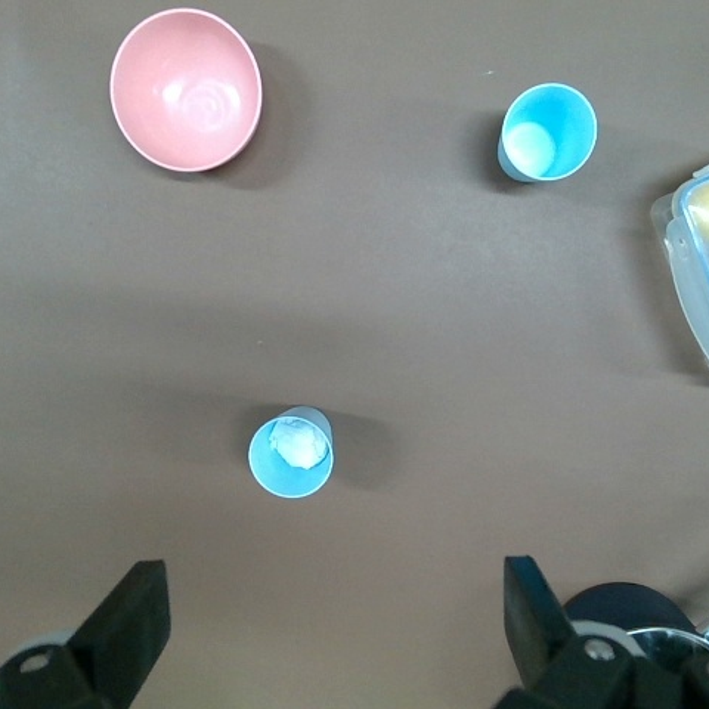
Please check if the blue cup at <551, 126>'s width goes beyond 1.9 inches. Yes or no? yes
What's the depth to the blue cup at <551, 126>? The camera is 51.9 centimetres from the blue cup at <551, 126>.
